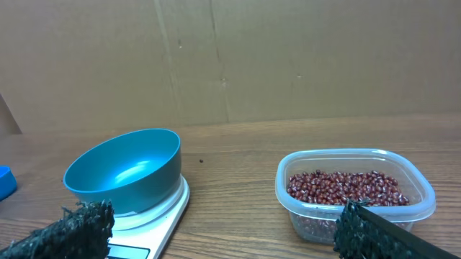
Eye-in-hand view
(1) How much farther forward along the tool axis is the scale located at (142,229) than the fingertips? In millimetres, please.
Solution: 155 mm
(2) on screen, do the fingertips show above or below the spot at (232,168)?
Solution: Below
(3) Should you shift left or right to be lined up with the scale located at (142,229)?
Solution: Left
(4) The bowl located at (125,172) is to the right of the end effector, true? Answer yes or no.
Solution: No
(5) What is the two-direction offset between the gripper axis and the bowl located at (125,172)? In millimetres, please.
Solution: 182 mm left; 168 mm down
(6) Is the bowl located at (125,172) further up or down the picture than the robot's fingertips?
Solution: Up
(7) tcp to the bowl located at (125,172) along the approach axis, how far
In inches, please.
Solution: 10.5 in
